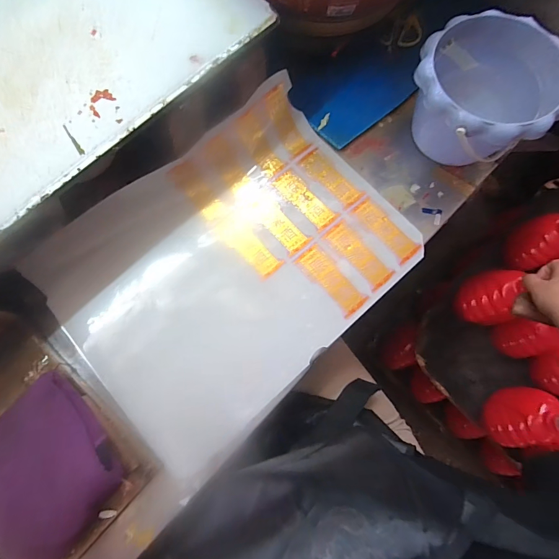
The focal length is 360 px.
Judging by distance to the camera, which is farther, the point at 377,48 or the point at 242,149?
the point at 377,48

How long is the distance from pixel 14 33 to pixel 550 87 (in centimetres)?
57.3

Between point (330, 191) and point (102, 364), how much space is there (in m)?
0.346

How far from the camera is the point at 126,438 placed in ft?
1.208

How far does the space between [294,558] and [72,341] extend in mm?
324

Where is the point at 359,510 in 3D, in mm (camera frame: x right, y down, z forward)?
(50, 147, 233)

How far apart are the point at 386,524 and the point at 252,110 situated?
417mm

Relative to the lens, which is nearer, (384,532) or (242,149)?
(384,532)

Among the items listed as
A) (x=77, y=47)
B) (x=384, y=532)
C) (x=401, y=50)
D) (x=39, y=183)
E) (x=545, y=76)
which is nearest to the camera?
(x=384, y=532)

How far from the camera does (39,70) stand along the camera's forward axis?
34.4 centimetres

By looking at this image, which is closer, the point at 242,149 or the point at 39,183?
the point at 39,183

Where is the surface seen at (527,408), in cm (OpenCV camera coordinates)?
(45.0, 23.4, 67.1)

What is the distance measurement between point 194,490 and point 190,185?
0.348m

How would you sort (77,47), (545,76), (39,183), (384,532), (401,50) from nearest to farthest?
(384,532) < (39,183) < (77,47) < (545,76) < (401,50)

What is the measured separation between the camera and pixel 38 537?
0.310 m

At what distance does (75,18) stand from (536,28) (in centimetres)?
50.0

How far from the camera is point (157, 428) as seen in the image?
1.262 feet

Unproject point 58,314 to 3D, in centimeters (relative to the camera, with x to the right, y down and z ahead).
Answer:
(-26.3, 4.1, 41.5)

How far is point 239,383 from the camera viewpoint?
400 millimetres

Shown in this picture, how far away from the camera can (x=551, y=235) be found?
2.383 ft

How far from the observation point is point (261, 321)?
0.421 meters

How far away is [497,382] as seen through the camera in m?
0.893

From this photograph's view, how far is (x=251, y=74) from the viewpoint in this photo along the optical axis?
1.281ft
